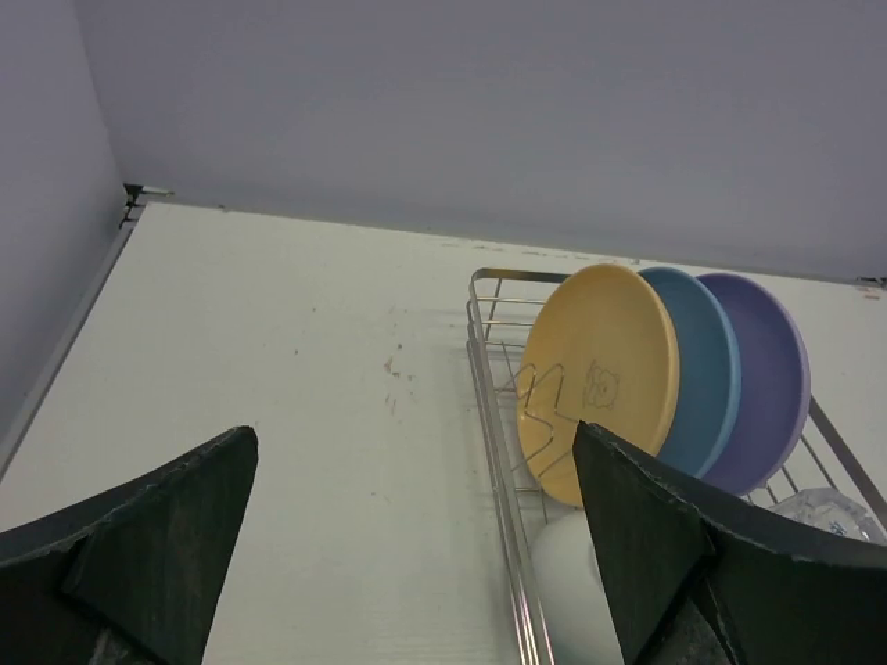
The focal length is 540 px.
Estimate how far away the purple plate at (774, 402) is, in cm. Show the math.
True size ≈ 16.0 cm
Edge pixels: (754, 283), (758, 487)
Apparent size = sqrt((758 - 754)^2 + (487 - 283)^2) = 204 px
Depth = focal length * true size / apparent size = 540 * 16.0 / 204 = 42.4 cm
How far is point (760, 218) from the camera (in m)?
0.792
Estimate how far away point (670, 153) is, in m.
0.700
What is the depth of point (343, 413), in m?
0.510
